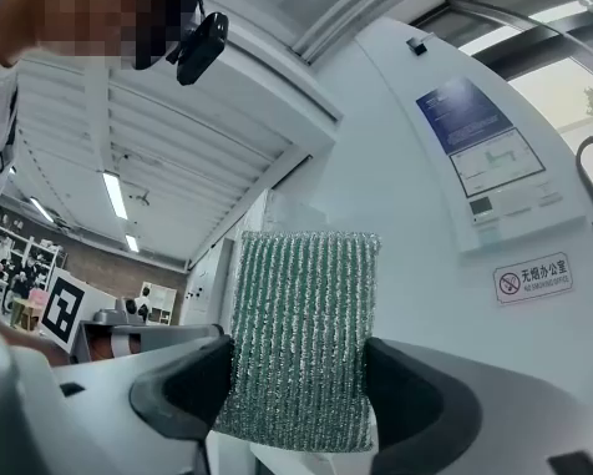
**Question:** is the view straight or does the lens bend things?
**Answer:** wide-angle, visibly distorted

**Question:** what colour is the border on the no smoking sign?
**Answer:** red

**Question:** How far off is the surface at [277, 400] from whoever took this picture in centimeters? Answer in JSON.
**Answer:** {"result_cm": 7}

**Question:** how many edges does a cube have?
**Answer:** 12

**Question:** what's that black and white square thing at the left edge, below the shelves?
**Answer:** a fiducial marker board

